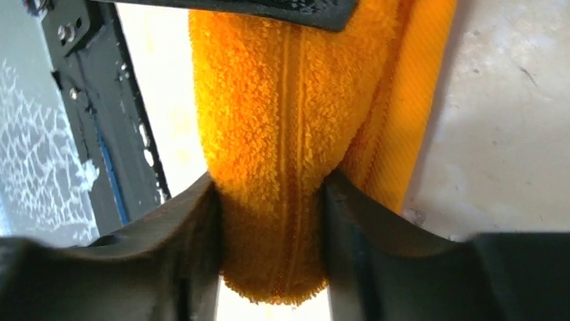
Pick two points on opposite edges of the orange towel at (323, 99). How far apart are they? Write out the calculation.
Physical size ~ 7.4 cm
Opposite edges: (194, 71), (425, 122)
Size in the image = sqrt((425 - 194)**2 + (122 - 71)**2) = 237 px
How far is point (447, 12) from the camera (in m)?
0.109
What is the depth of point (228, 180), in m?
0.110
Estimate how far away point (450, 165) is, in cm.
12.3
